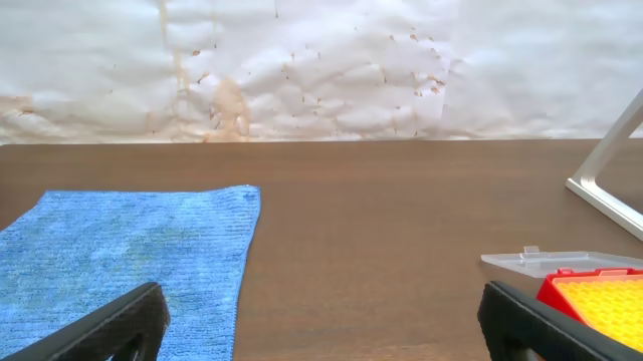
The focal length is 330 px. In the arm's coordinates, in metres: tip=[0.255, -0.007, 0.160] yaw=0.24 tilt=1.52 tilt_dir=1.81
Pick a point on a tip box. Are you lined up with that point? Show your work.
Tip box: at (603, 300)
Spot straight below the gripper: below the image
Offset right in the image ≈ 0.218 m
Offset up in the image ≈ 0.121 m
Image right, in the arm's axes = (cos(yaw), sin(yaw)) = (cos(0.24), sin(0.24)) = (0.971, 0.238)
Image up, in the arm's axes = (-sin(yaw), cos(yaw)) = (-0.238, 0.971)
Move = offset right × image right + offset up × image up = 0.218 × (0.971, 0.238) + 0.121 × (-0.238, 0.971) = (0.183, 0.169) m
Goal = tip + move = (0.255, -0.007) + (0.183, 0.169) = (0.438, 0.162) m
Distance to move = √(0.183² + 0.169²) = 0.249 m
Lined up (within 0.02 m)? 0.249 ≥ 0.02, so no
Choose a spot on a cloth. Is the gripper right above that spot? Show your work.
Cloth: at (122, 262)
Spot straight below the gripper: below the image
Offset right in the image ≈ -0.208 m
Offset up in the image ≈ 0.169 m
Image right, in the arm's axes = (cos(yaw), sin(yaw)) = (cos(0.24), sin(0.24)) = (0.971, 0.238)
Image up, in the arm's axes = (-sin(yaw), cos(yaw)) = (-0.238, 0.971)
Move = offset right × image right + offset up × image up = -0.208 × (0.971, 0.238) + 0.169 × (-0.238, 0.971) = (-0.242, 0.115) m
Goal = tip + move = (0.255, -0.007) + (-0.242, 0.115) = (0.013, 0.108) m
Distance to move = √((-0.242)² + 0.115²) = 0.268 m
Lined up (within 0.02 m)? 0.268 ≥ 0.02, so no
